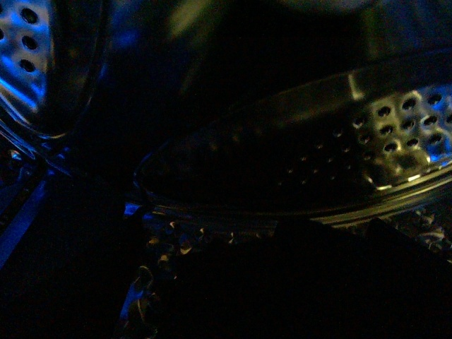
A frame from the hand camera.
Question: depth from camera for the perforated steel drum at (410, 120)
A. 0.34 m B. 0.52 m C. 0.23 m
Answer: C. 0.23 m

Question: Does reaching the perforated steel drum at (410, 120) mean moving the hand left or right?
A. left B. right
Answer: B. right

